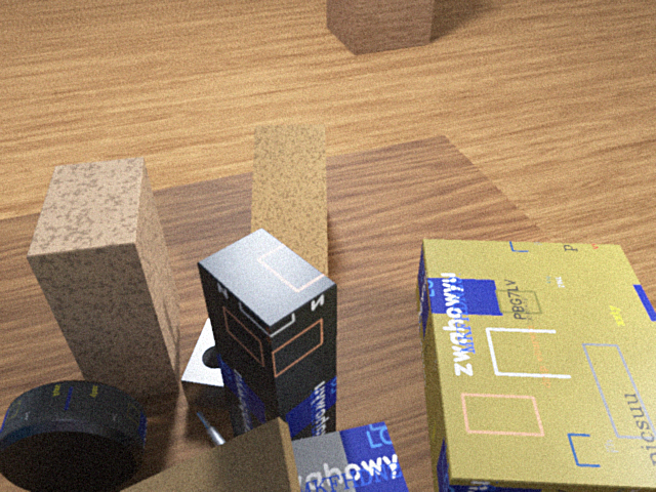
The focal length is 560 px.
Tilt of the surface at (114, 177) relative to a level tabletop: 0°
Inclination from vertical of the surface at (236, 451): 66°
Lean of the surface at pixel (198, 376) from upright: 89°
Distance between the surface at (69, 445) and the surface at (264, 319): 16.2 centimetres
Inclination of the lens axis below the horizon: 41°
